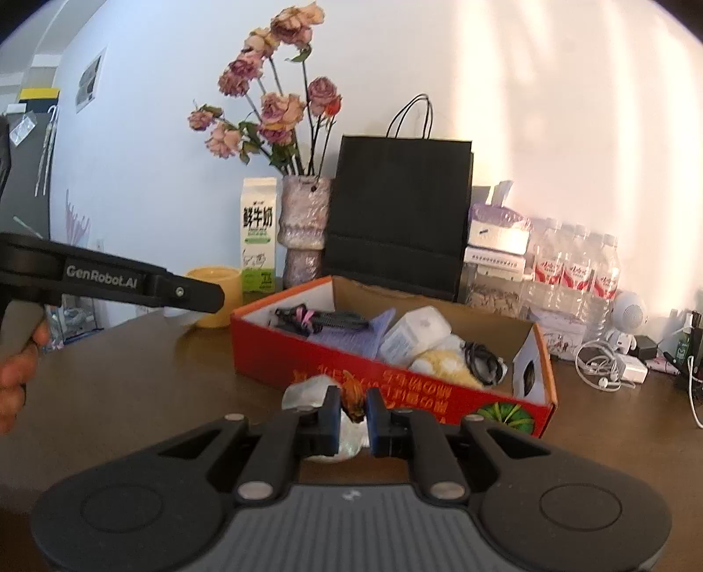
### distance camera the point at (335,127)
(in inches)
The camera is 25.7in from the point at (335,127).

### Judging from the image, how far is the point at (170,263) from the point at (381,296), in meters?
Just about 0.872m.

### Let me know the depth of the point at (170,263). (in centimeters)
That's 101.5cm.

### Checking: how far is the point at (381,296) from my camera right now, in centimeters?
Roughly 50.1cm from the viewpoint.

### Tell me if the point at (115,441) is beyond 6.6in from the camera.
Yes

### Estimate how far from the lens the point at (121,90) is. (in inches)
I'd estimate 36.9in.

